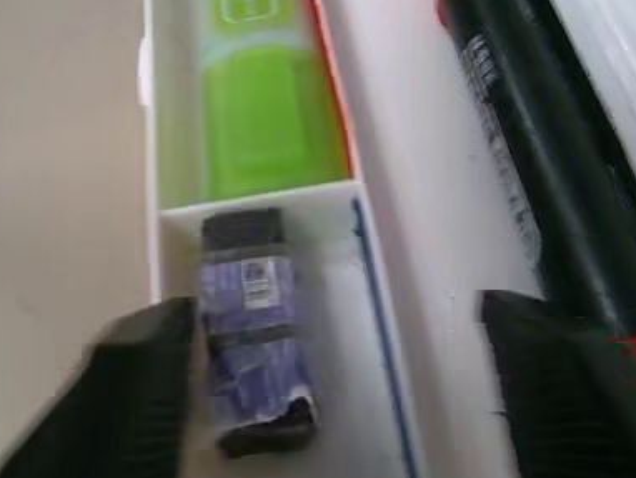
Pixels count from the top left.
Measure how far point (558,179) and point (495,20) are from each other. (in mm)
Around 39 mm.
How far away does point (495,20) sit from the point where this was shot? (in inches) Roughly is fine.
Around 5 in.
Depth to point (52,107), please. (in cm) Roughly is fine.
Around 16 cm.
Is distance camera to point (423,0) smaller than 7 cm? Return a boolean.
False
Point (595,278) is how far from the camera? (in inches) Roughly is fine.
Around 4 in.
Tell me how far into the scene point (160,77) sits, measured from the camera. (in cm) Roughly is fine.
Around 15 cm.
